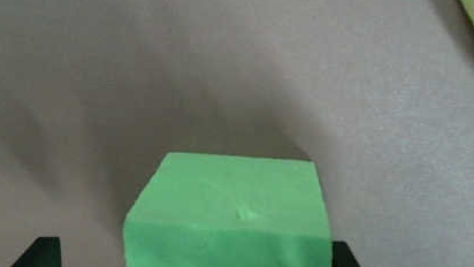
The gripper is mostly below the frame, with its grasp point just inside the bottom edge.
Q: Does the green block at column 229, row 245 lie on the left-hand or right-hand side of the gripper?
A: I'd say right.
